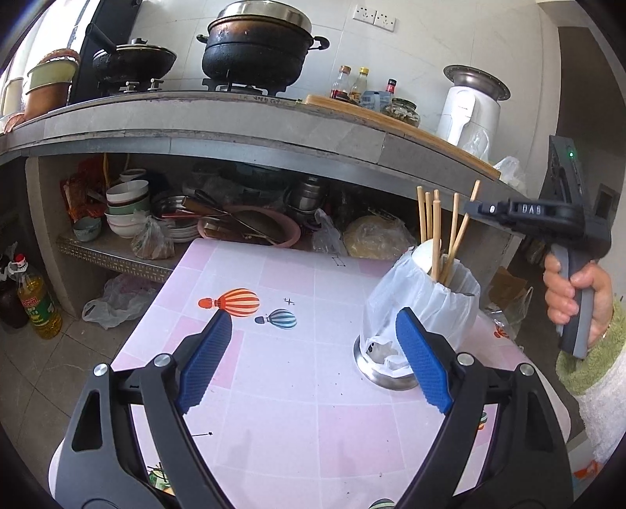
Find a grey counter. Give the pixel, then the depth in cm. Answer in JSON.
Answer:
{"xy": [234, 121], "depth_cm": 31.8}

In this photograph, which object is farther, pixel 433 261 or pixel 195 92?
pixel 195 92

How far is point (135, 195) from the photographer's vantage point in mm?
542

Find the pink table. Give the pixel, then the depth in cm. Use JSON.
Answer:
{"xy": [297, 376], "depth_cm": 27.0}

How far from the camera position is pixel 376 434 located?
210mm

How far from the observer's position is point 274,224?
680 millimetres

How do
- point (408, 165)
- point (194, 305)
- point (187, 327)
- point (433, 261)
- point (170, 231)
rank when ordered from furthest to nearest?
point (170, 231) → point (408, 165) → point (194, 305) → point (187, 327) → point (433, 261)

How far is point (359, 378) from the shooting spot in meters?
0.284

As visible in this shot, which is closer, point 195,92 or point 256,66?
point 195,92

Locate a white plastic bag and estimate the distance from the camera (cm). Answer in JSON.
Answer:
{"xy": [424, 309], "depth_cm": 21.2}

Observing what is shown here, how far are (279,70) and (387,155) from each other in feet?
1.140

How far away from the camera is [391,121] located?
0.344 meters

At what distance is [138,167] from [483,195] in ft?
4.149

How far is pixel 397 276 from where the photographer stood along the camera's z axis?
0.248 metres

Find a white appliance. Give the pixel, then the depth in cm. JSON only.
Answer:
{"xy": [469, 105], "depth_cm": 55.5}

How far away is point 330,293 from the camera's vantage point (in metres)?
0.430

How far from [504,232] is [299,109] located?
2.001ft

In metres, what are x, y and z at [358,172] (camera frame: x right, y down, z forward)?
(0.079, -0.138, 0.413)

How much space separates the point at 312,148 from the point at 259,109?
0.343 ft

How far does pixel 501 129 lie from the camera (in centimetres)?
82.8

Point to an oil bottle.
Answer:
(37, 297)

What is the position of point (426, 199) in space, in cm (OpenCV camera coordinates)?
(14.3, -6.3, 27.9)
